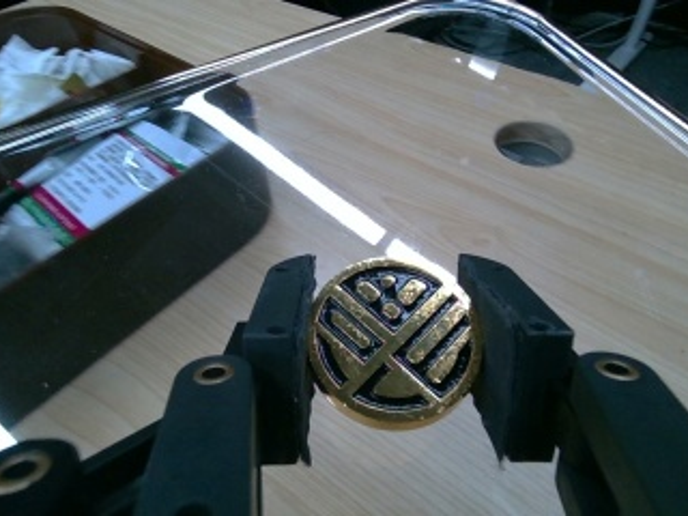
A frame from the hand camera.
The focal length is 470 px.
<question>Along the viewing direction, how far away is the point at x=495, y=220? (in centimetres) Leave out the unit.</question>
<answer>26.3</answer>
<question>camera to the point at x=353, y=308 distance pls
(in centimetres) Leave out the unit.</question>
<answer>9.1</answer>
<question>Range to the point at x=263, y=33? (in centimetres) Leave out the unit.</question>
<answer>42.9</answer>
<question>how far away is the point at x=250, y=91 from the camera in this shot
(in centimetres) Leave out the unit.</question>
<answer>36.4</answer>
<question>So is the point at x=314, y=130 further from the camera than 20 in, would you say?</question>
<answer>no</answer>
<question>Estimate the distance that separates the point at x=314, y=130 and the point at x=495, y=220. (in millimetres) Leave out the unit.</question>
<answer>141</answer>
